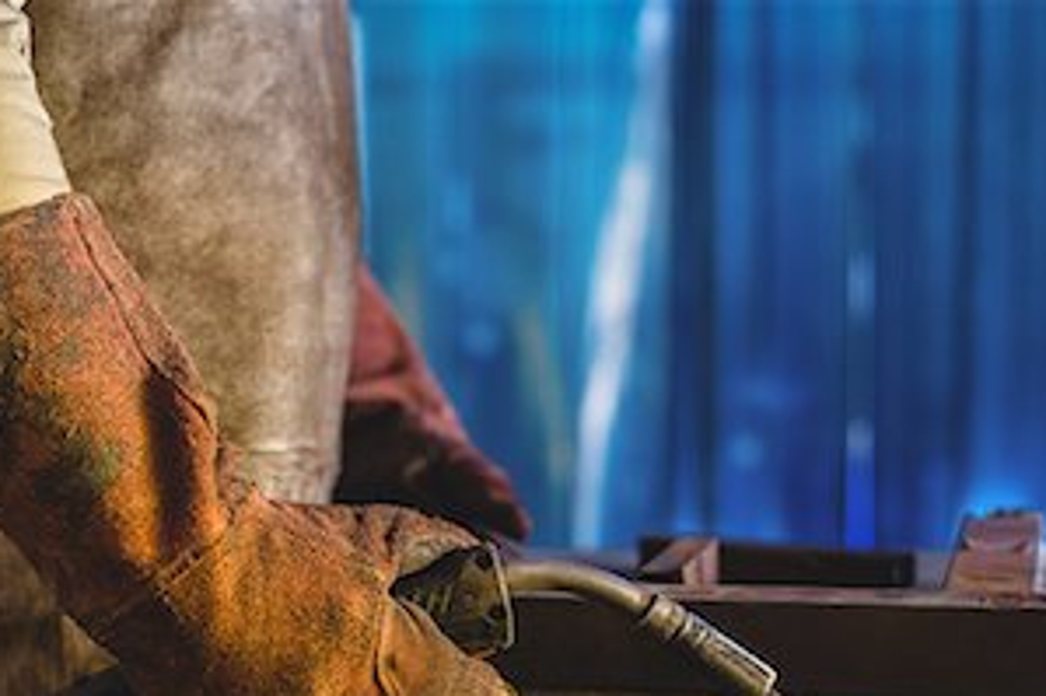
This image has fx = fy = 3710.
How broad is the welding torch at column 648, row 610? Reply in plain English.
Probably around 0.05 metres.

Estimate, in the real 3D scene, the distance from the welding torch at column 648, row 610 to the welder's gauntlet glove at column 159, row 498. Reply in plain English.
That's roughly 0.25 metres.

